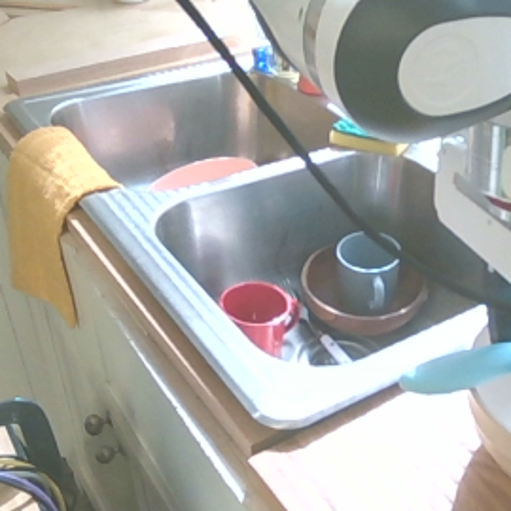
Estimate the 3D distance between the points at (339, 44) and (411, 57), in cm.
3.4
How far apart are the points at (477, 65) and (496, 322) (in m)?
0.247
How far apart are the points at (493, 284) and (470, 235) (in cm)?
3.9
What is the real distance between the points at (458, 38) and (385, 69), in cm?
3.6
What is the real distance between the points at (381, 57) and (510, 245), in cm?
18.8
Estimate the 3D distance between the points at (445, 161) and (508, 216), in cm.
7.7
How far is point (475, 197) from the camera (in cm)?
50.9
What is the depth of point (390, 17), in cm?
33.0
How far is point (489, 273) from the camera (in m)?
0.532
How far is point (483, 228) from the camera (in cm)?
50.6
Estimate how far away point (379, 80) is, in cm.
34.3
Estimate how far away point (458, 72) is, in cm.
34.6
